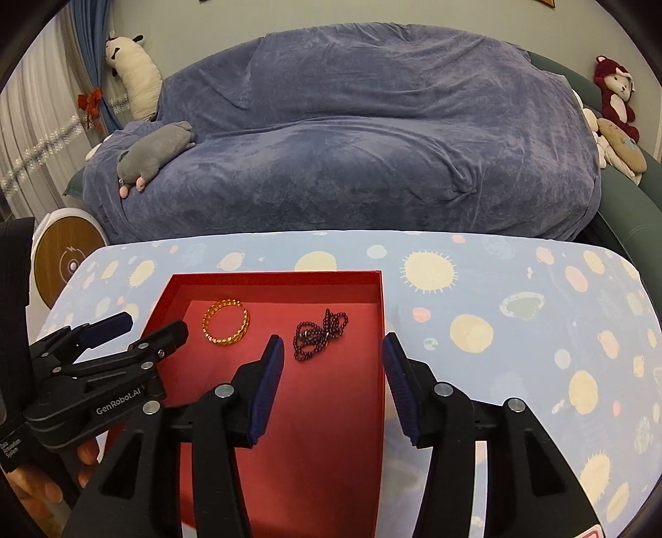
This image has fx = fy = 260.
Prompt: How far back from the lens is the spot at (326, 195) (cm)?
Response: 72.4 cm.

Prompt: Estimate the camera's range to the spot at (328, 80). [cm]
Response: 83.3 cm.

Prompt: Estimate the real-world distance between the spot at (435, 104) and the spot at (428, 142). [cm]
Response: 33.2 cm.

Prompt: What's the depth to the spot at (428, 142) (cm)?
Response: 66.2 cm.

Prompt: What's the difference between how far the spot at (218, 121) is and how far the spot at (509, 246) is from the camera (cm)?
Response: 73.7 cm.

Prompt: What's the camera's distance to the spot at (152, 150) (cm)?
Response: 78.9 cm.

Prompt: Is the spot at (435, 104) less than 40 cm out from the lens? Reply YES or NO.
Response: NO.

